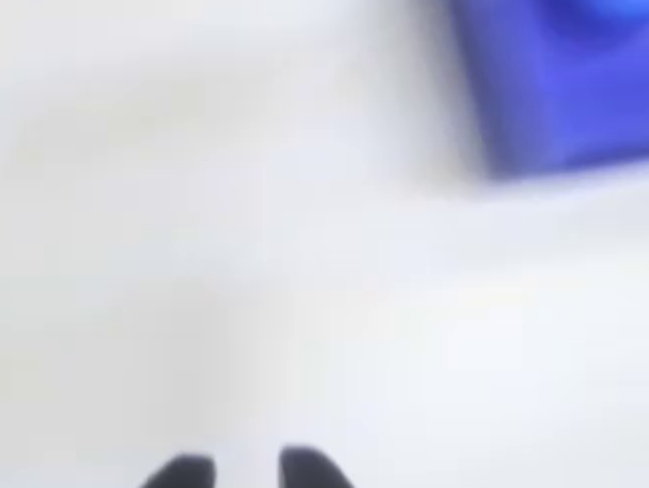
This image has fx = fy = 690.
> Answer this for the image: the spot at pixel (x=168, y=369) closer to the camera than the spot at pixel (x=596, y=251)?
yes
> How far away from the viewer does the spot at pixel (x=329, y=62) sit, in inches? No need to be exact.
12 inches
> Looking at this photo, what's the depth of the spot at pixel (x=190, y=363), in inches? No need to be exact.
10 inches
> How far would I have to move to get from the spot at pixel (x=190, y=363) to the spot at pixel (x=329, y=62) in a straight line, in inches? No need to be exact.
5 inches
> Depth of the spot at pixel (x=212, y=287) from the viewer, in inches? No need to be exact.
10 inches
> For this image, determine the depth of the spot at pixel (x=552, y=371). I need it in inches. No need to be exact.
11 inches
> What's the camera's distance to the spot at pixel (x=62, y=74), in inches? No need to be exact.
11 inches
